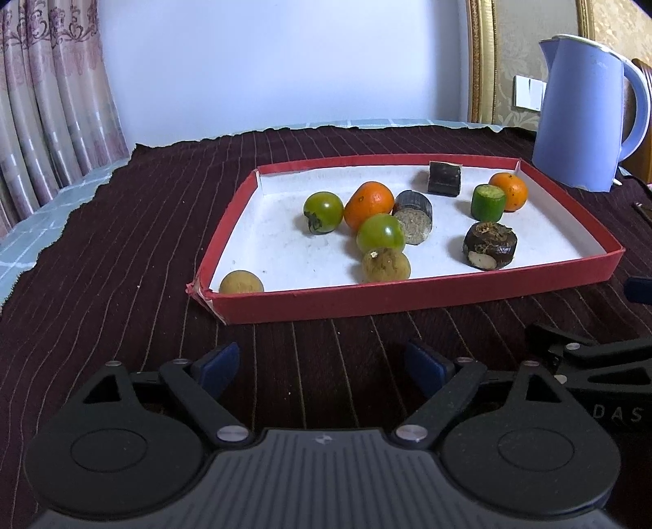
Hey, can you tell me if the green fruit located at (322, 208) is narrower than 54 millimetres? (Y/N)
Y.
Relative to the orange located at (372, 199), where is the green fruit located at (322, 208) along the camera's left/right, up/down and forward/back axes?
Left by 37 millimetres, down by 5 millimetres, forward by 14 millimetres.
How should the green fruit located at (322, 208) be displaced, using the camera's left/right, up/down and forward/back directions, so that it sits where the red-rimmed white tray located at (309, 274) is?
Left by 9 millimetres, down by 52 millimetres, back by 20 millimetres.
